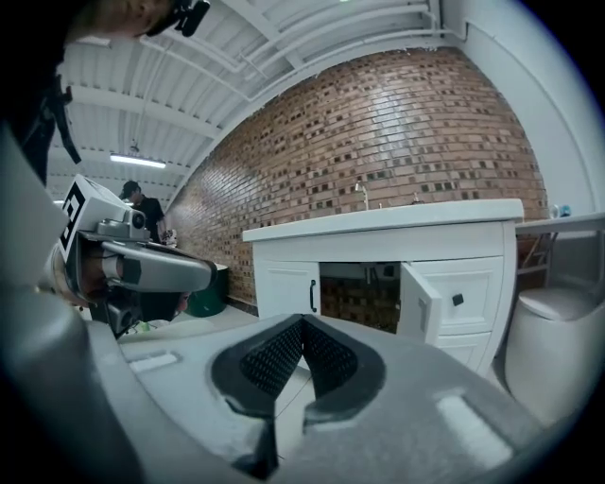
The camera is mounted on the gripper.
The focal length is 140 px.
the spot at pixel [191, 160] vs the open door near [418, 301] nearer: the open door near [418, 301]
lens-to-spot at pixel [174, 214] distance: 3.26 metres
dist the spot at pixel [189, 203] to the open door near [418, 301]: 3.51 metres
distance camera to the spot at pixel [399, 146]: 0.70 metres
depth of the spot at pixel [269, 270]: 0.61 metres
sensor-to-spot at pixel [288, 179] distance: 1.13 metres
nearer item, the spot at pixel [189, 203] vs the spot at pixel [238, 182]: the spot at pixel [238, 182]
